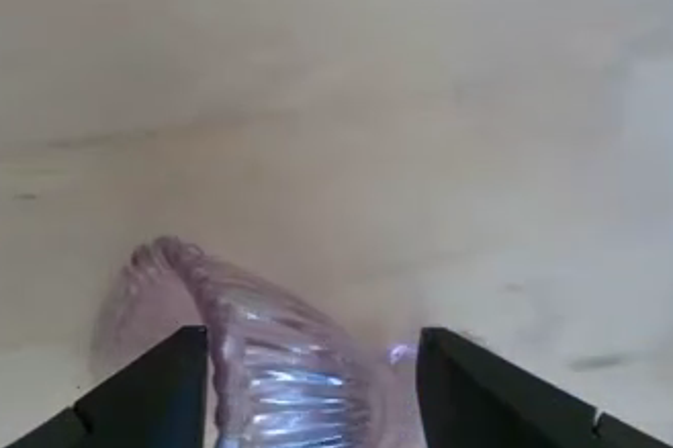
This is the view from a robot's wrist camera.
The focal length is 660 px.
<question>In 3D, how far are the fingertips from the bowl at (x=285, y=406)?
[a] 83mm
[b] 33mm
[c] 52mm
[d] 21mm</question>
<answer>c</answer>
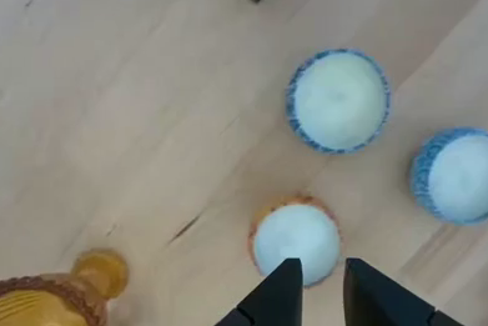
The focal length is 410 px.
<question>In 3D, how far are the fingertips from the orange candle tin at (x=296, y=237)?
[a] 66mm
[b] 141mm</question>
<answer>b</answer>
